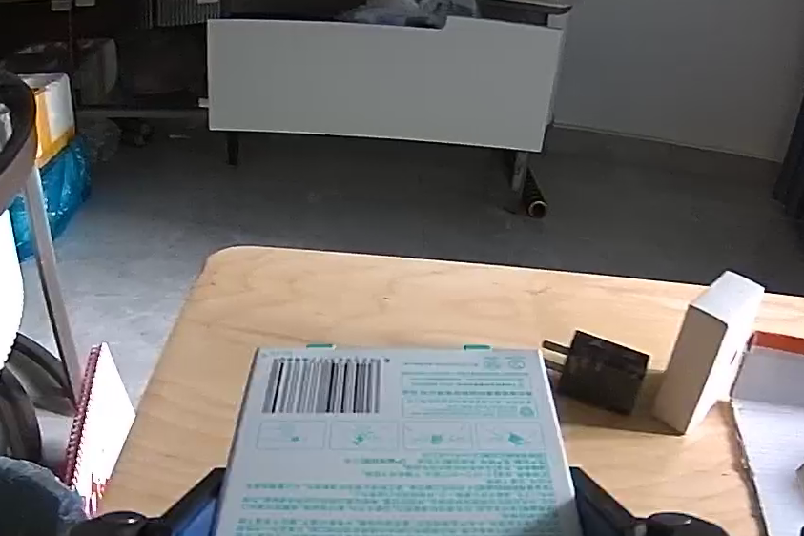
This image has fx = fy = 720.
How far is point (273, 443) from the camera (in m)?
0.14
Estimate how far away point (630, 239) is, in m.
1.36
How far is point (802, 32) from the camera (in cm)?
140.4
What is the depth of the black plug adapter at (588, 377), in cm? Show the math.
Actual span ≈ 3.7 cm
Edges: (581, 402), (602, 338)
Span in pixels = sqrt((602 - 581)^2 + (402 - 338)^2) = 67 px
Distance = focal length * actual span / span in pixels = 720 * 3.7 / 67 = 39.8 cm
